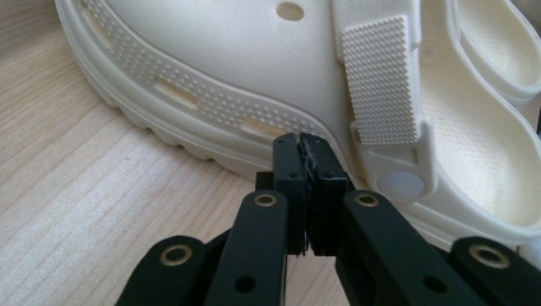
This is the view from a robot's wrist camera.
Depth to the spot at pixel [249, 126], please. Give it in inches.
~4.0 inches
What's the 3D distance the spot at pixel [249, 126] to the spot at pixel [74, 157]? Give it in inches.
~3.2 inches
In this photo, does the spot at pixel [402, 33] lie less than 1.3 inches from the point the shot was taken from? Yes or no?
No
When you look at this picture and think about how far things are from the camera, which would you say is nearer, the spot at pixel [444, 93] or the spot at pixel [445, 213]?
The spot at pixel [445, 213]
Can you tell how far the spot at pixel [391, 140] is from the camera? Give it in inches.
~3.4 inches
How far does the spot at pixel [149, 86] lie from the point of view of this shot? Give it in inches.
~3.8 inches
Where along the depth axis is the spot at pixel [74, 157], counting from the camera? Give it in inches.
~4.7 inches
Give the 3D distance separating the spot at pixel [149, 86] and the spot at pixel [445, 213]. Give it in inches.
~4.6 inches
